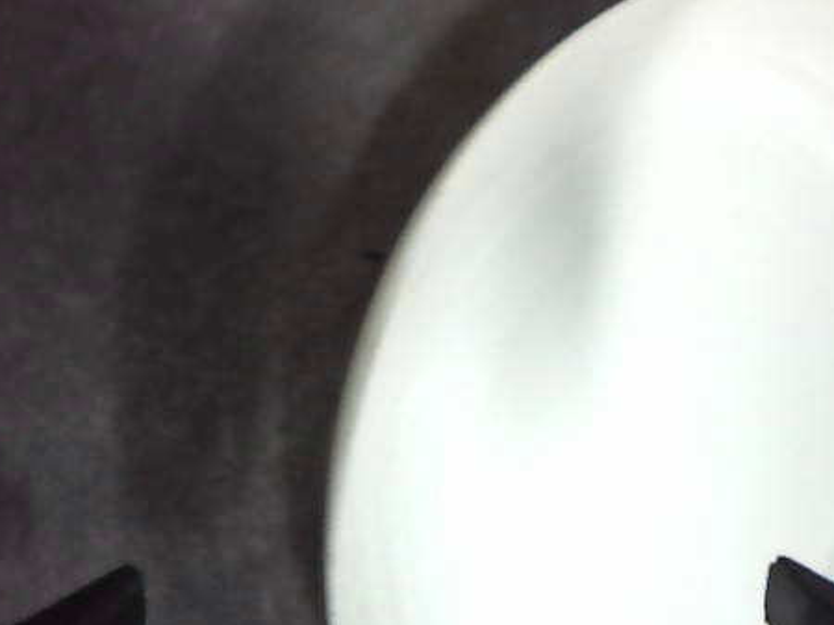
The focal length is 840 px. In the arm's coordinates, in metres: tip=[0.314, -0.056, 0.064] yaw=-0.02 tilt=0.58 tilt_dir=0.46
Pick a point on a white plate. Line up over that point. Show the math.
White plate: pixel (701, 321)
Where the gripper would land: (370, 529)
Offset right in the picture ≈ 0.090 m
Offset up in the picture ≈ 0.036 m
Picture right, in the arm's axes = (cos(yaw), sin(yaw)) = (cos(-0.02), sin(-0.02)) = (1.000, -0.020)
Picture up, in the arm's axes = (-sin(yaw), cos(yaw)) = (0.020, 1.000)
Move = offset right × picture right + offset up × picture up = 0.090 × (1.000, -0.020) + 0.036 × (0.020, 1.000) = (0.091, 0.034) m
Target = tip + move = (0.314, -0.056) + (0.091, 0.034) = (0.405, -0.022) m
Length of the move = √(0.091² + 0.034²) = 0.097 m
Lined up already (within 0.02 m)? 0.097 ≥ 0.02, so no
